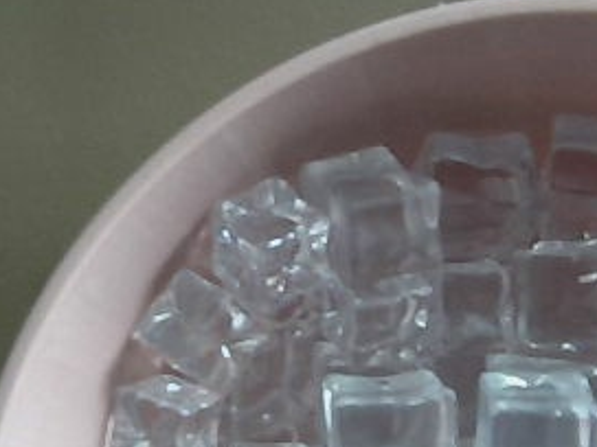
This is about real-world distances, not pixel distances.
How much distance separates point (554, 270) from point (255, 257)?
6.2 cm

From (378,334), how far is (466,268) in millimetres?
23

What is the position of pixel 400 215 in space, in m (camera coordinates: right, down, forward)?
(0.021, -0.002, 0.215)

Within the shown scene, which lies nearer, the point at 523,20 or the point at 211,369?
the point at 523,20

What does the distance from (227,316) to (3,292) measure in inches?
3.31

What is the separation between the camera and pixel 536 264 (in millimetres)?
213

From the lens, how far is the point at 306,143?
0.206 metres

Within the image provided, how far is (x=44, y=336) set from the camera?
6.66 inches

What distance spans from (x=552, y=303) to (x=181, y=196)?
82 millimetres

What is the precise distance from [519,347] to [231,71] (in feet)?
0.354

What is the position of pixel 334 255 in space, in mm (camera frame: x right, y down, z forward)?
(8, 7, 213)

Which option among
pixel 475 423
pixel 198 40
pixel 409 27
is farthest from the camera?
pixel 198 40

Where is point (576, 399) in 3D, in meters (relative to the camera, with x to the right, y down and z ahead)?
(0.057, 0.036, 0.207)

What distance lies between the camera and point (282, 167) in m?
0.208

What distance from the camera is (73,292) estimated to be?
0.170m

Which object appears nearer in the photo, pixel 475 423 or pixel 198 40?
pixel 475 423

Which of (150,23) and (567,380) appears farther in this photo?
(150,23)

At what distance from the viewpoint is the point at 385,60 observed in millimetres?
175

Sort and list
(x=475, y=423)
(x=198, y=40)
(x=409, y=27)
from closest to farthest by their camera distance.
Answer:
1. (x=409, y=27)
2. (x=475, y=423)
3. (x=198, y=40)

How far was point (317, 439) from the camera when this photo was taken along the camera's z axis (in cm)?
20.9

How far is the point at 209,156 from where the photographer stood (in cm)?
17.8

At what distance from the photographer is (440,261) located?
213 millimetres

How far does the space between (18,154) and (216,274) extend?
8.6 cm
